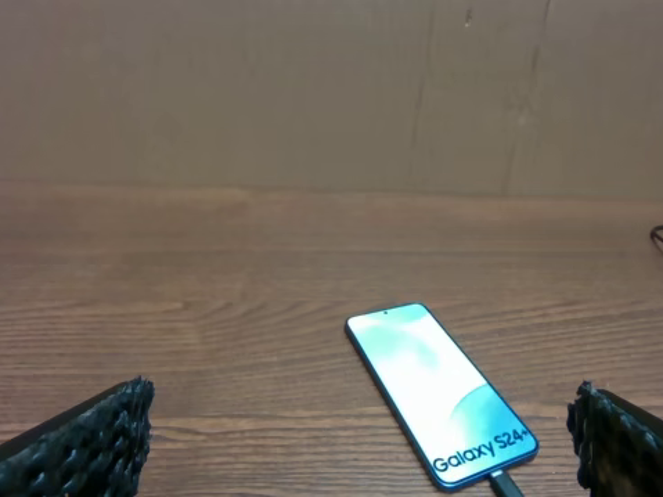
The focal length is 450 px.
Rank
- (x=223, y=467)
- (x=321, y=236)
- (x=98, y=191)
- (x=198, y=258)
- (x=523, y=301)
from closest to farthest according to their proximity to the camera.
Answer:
(x=223, y=467)
(x=523, y=301)
(x=198, y=258)
(x=321, y=236)
(x=98, y=191)

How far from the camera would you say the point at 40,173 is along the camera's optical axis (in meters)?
0.597

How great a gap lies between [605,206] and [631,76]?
6.97 inches

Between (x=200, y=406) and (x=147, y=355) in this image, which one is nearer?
(x=200, y=406)

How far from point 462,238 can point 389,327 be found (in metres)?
0.202

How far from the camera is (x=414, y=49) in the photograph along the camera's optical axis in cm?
54.1

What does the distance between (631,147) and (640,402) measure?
0.437 m

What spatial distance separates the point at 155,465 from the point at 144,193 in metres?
0.395

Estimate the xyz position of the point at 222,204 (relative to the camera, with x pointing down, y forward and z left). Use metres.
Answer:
(-0.054, 0.564, 0.133)

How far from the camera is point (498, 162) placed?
609 mm

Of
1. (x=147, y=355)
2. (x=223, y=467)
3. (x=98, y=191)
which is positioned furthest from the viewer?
(x=98, y=191)

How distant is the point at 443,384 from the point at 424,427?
4.0 cm

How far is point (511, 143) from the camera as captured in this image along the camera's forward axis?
1.960ft

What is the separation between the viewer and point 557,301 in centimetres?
41.7

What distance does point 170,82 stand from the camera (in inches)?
21.72

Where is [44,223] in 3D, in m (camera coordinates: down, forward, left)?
(-0.027, 0.505, 0.307)

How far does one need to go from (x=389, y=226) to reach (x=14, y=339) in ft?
1.212

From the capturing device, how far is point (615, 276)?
1.505 ft

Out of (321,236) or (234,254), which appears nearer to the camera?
(234,254)

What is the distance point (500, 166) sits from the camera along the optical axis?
0.612 m

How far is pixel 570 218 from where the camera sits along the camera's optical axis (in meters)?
0.581

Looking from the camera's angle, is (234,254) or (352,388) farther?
(234,254)

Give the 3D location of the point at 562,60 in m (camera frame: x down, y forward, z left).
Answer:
(-0.241, 0.549, -0.295)
